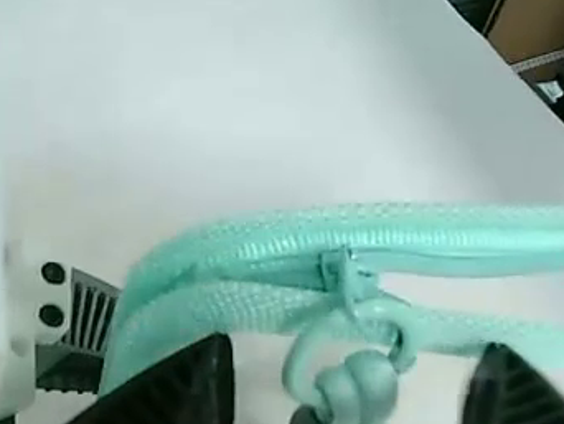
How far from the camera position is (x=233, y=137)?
41.9 centimetres

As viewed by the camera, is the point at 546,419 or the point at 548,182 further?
the point at 548,182

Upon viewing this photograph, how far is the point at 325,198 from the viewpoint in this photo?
1.357 feet

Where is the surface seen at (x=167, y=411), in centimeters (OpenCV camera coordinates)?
(-1.7, 3.0, 10.9)

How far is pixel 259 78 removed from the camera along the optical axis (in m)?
0.45

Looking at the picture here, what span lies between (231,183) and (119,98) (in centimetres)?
7.9

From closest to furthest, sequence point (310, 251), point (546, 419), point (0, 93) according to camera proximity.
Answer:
point (546, 419) → point (310, 251) → point (0, 93)

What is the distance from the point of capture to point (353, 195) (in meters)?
0.42

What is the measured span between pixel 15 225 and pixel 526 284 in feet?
0.90

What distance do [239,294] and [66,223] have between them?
0.24 metres

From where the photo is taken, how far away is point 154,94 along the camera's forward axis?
0.42 m

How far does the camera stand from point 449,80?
50.2 centimetres

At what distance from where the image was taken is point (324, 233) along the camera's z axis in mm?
139

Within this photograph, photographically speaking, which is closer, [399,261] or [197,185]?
[399,261]

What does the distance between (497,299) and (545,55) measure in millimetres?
1106

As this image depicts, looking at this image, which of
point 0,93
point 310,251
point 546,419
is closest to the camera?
point 546,419

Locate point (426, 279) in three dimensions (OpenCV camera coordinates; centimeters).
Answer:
(7.8, 3.6, 40.0)

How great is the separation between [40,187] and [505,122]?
0.30 metres

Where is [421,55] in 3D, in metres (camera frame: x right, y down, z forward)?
(0.094, -0.106, 0.508)

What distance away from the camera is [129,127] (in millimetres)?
402

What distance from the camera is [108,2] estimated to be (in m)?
0.45

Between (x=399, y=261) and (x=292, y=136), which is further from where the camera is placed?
(x=292, y=136)

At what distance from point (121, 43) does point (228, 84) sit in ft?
0.22
